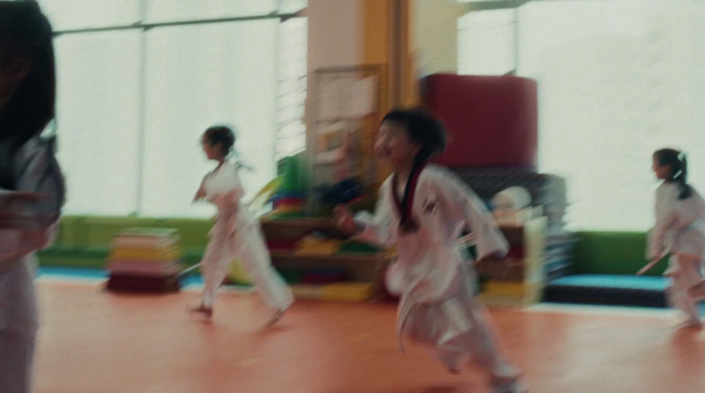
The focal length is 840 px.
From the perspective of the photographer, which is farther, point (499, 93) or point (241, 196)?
point (499, 93)

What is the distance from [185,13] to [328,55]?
257 cm

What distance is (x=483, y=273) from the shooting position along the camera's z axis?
7.00 metres

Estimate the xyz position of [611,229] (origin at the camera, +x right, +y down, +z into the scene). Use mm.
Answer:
(2494, 314, 8109)

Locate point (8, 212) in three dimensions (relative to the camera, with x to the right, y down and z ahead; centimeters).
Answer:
(-52, 2, 126)

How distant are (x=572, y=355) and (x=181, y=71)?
6.42 m

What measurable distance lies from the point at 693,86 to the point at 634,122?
62 centimetres

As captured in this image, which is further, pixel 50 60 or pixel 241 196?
pixel 241 196

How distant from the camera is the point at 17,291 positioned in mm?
1516

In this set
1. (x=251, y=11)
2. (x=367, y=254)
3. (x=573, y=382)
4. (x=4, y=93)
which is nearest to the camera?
(x=4, y=93)

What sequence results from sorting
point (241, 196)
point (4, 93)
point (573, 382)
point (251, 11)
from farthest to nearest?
point (251, 11)
point (241, 196)
point (573, 382)
point (4, 93)

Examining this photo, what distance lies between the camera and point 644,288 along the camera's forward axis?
6.82 m

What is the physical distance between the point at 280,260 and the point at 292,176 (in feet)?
2.57

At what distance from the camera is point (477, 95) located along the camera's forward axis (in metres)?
7.73

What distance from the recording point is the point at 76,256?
966cm

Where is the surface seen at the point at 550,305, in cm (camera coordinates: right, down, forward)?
(163, 90, 695)

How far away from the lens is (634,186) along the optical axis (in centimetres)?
808

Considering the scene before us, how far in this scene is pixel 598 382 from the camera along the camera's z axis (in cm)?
376

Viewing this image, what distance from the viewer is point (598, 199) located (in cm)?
820

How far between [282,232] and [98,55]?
4.03 metres

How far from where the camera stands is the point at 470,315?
336 cm

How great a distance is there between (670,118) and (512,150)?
157 cm
